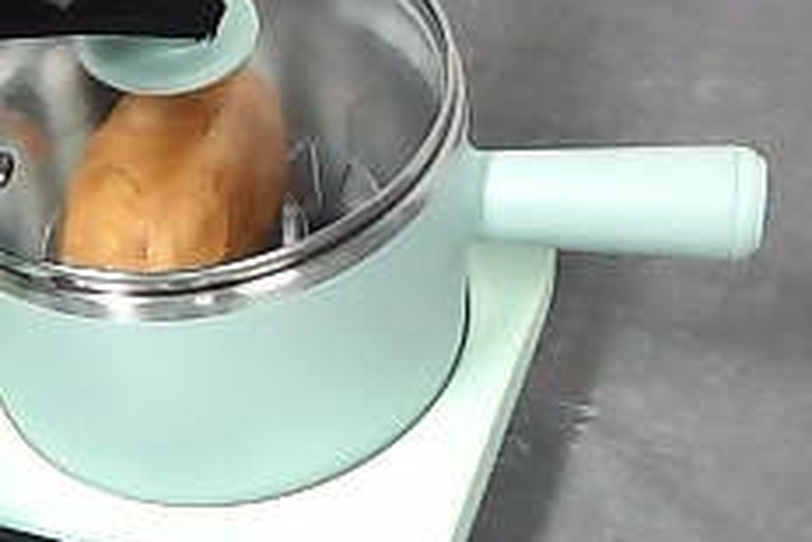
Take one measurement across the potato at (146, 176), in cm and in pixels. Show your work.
Real size ≈ 6.3 cm
Edges: (69, 186), (285, 160)
Size in the image = √((285 - 69)² + (186 - 160)²) = 218 px
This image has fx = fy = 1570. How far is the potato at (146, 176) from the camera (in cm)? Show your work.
Depth = focal length × real size / size in the image = 1570 × 6.3 / 218 = 45.4 cm
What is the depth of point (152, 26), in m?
0.406
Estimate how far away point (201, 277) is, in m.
0.391
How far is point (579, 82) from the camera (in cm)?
64.9
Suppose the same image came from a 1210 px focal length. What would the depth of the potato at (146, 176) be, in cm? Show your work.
Depth = focal length × real size / size in the image = 1210 × 6.3 / 218 = 35.0 cm
